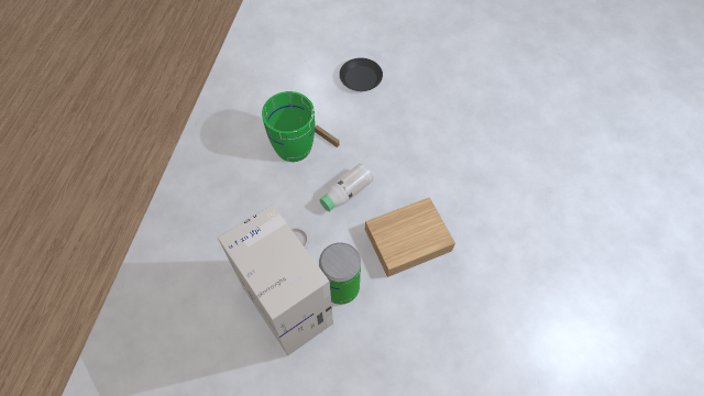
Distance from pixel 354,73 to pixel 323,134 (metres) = 0.182
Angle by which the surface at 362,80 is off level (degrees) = 0
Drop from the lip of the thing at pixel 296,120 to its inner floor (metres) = 0.113
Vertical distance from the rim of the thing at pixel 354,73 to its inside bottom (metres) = 0.012
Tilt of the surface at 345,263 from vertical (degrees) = 90
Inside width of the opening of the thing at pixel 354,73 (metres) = 0.090
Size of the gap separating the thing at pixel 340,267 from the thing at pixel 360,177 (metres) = 0.108
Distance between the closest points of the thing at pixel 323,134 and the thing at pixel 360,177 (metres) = 0.069
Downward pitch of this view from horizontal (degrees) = 61
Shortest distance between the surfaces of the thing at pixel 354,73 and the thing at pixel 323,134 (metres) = 0.115
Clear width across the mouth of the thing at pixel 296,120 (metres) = 0.088
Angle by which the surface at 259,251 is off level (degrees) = 0
